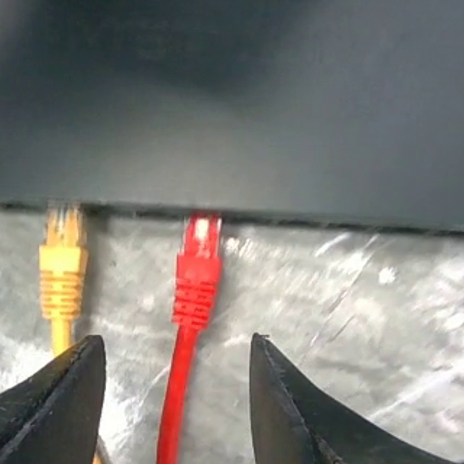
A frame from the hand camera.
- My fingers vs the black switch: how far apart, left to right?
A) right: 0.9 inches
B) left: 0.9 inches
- A)
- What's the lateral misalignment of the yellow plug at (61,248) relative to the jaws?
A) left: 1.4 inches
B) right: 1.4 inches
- A)
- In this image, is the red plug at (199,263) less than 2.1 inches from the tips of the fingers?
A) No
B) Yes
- B)
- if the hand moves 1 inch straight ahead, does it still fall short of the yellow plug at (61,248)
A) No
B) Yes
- B)
